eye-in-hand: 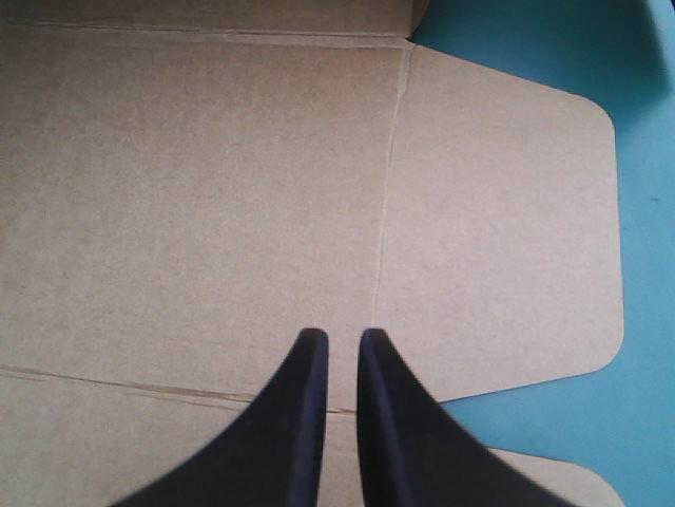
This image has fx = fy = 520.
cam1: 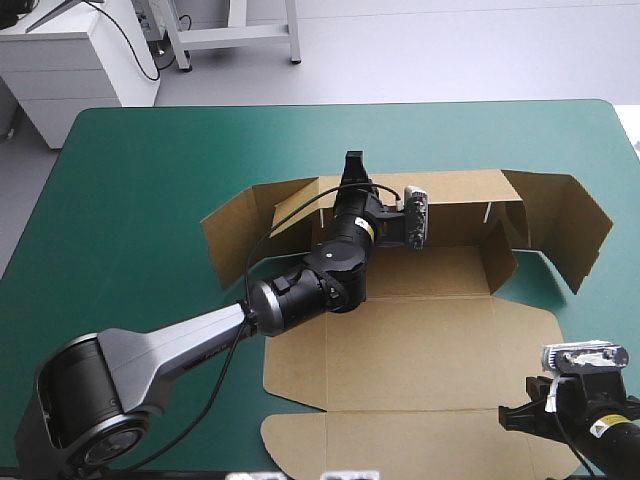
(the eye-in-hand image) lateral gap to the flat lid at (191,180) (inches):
left: 2.8
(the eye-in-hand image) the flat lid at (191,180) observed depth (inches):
9.8
